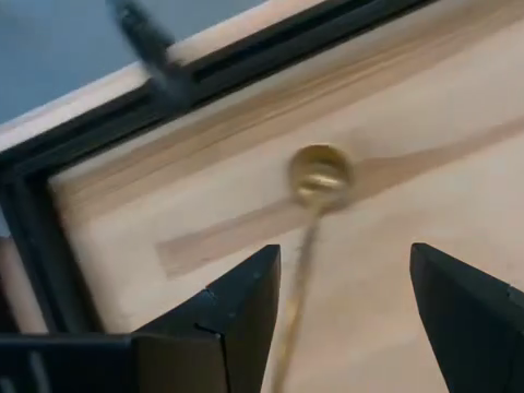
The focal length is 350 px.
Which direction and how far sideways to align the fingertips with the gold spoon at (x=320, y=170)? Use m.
left: 0.008 meters
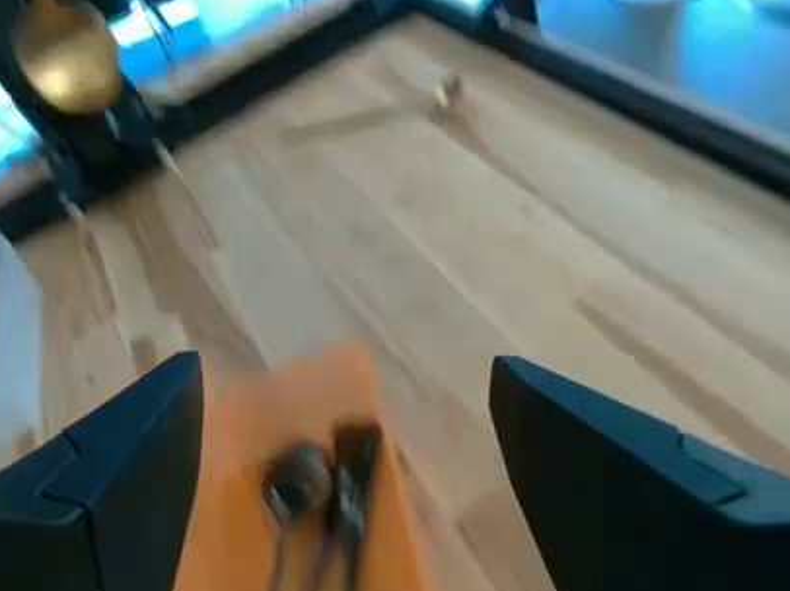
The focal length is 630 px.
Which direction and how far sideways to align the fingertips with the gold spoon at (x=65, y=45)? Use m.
left: 0.106 meters
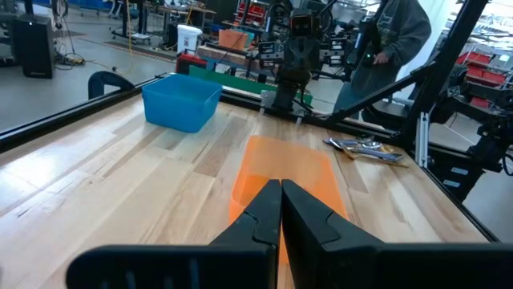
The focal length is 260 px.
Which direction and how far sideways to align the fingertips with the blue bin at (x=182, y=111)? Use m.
left: 0.157 meters
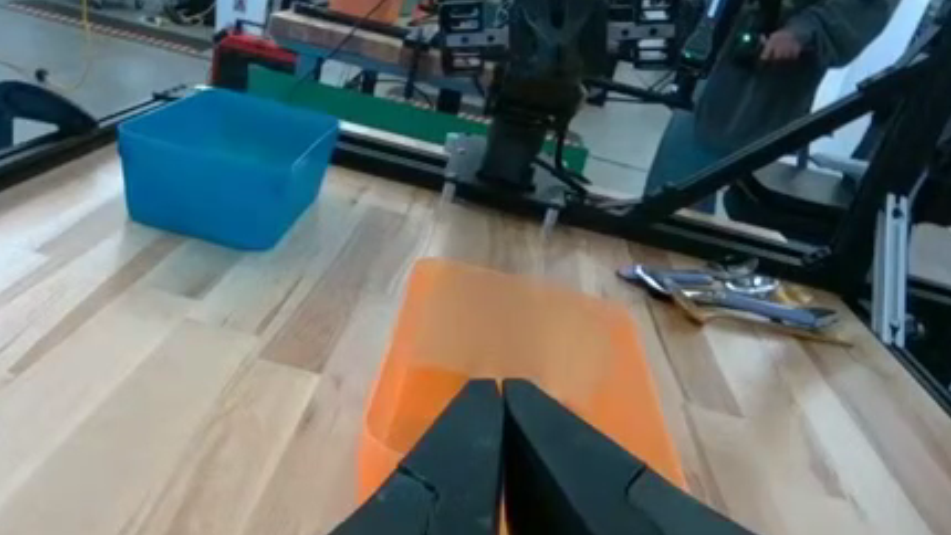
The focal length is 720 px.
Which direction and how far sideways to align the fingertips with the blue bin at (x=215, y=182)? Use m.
left: 0.166 meters
